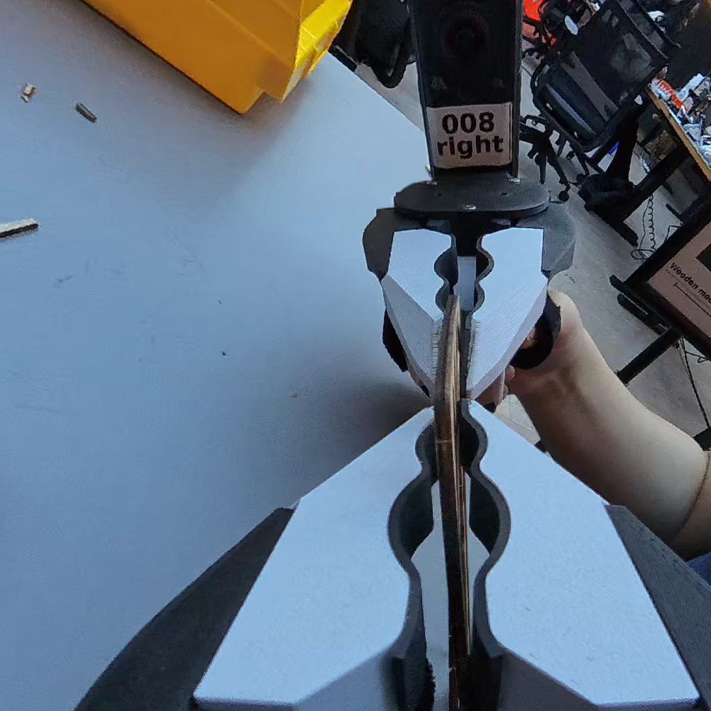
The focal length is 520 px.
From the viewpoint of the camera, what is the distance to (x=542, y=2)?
544.7cm

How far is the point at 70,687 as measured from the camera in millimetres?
156

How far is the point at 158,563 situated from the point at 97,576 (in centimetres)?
1.8

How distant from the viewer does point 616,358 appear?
252.8 cm

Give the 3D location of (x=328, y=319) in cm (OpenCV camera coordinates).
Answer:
(-1.3, -1.7, 32.5)

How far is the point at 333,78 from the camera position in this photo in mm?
552

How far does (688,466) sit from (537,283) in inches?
9.58

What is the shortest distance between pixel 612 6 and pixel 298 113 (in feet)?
10.33

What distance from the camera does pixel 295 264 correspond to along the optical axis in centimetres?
34.2

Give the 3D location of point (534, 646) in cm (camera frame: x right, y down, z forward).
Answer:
(2.4, 3.9, 6.1)

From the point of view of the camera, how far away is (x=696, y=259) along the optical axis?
0.71 m

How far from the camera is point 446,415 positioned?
0.12 meters

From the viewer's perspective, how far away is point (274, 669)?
65 millimetres

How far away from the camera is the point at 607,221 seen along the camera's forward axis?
391.6 centimetres

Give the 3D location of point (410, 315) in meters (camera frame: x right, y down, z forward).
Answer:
(0.020, -0.012, 0.185)

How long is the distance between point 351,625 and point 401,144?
53.7 cm
